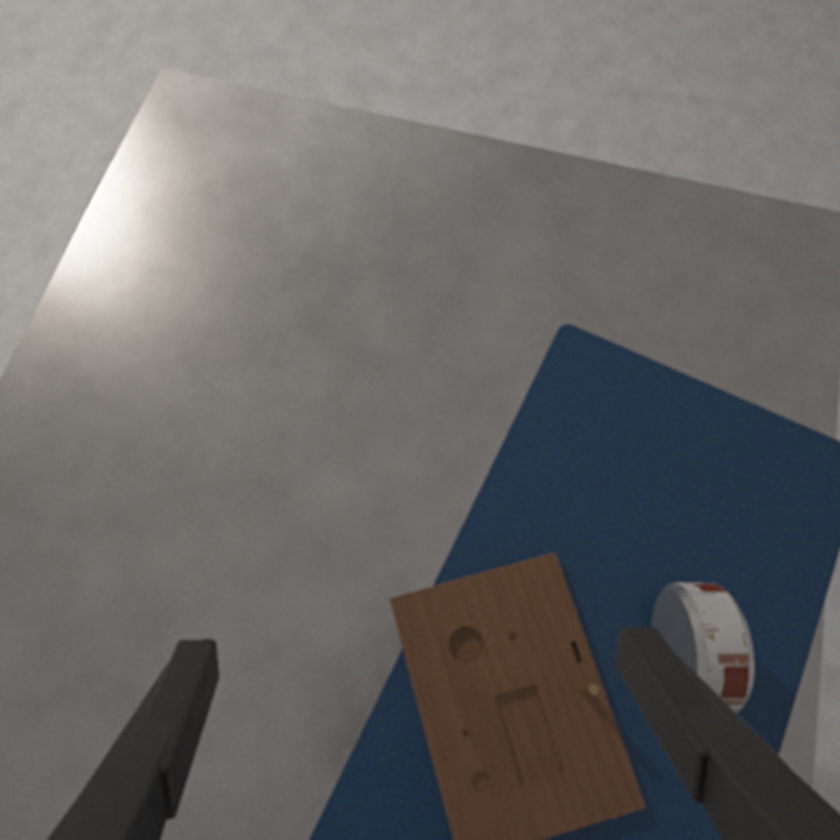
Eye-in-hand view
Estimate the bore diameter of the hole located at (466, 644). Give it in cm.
2.6 cm

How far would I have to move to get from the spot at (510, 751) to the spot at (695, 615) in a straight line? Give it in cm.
15.9 cm

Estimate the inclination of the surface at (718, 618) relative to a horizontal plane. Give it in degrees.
22 degrees

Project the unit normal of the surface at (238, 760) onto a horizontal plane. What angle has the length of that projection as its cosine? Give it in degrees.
90 degrees

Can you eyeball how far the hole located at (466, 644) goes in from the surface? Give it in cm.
0.6 cm

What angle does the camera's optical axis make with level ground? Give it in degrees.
70 degrees

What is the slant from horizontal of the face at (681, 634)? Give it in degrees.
90 degrees

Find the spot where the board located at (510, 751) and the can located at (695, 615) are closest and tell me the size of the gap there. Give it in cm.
3.9 cm

